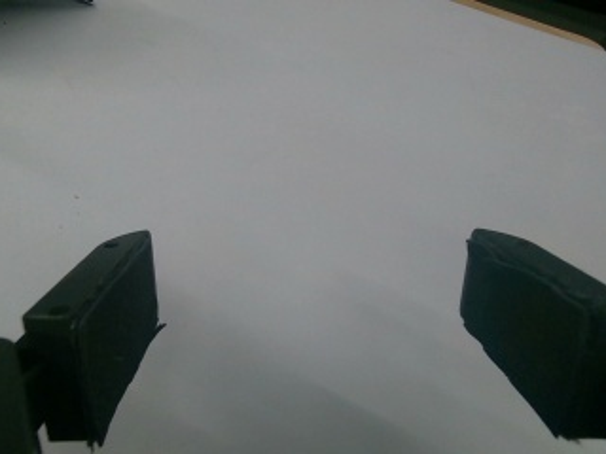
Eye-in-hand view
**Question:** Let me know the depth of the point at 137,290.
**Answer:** Maybe 8.1 centimeters.

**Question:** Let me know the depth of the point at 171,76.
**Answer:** Maybe 21.7 centimeters.

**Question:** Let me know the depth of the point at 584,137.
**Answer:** Maybe 27.1 centimeters.

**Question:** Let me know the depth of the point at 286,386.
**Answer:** Maybe 12.3 centimeters.

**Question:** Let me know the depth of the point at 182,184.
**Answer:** Maybe 16.7 centimeters.

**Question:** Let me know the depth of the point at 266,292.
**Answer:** Maybe 14.3 centimeters.

